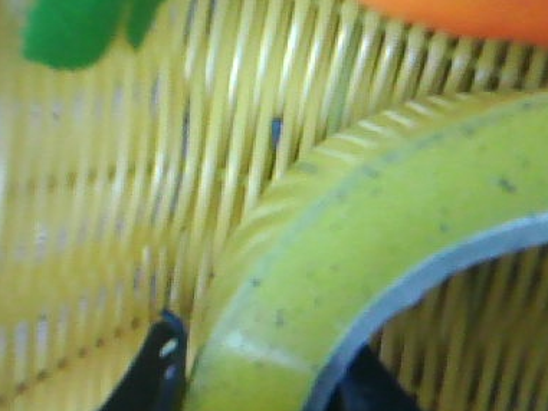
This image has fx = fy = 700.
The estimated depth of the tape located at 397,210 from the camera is 9 cm.
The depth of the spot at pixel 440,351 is 18 cm.
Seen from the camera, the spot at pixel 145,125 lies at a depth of 15 cm.
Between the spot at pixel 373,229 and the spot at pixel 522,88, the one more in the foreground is the spot at pixel 373,229.
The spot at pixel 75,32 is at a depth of 12 cm.
